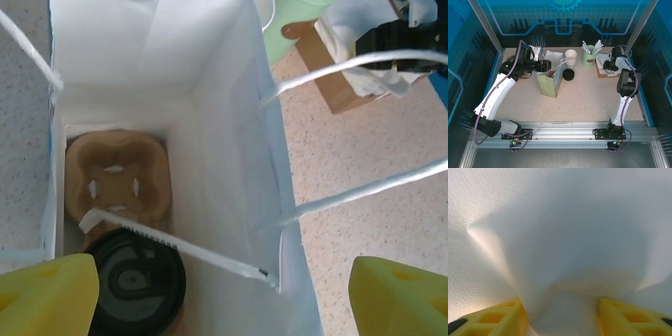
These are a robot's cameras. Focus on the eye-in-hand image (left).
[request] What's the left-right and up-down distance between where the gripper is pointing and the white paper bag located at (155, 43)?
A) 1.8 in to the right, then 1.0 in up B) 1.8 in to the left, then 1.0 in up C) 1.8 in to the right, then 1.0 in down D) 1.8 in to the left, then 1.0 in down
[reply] B)
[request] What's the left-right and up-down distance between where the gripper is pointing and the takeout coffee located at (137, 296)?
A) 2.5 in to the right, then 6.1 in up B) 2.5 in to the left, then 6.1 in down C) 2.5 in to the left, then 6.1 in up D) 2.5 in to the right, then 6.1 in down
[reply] B)
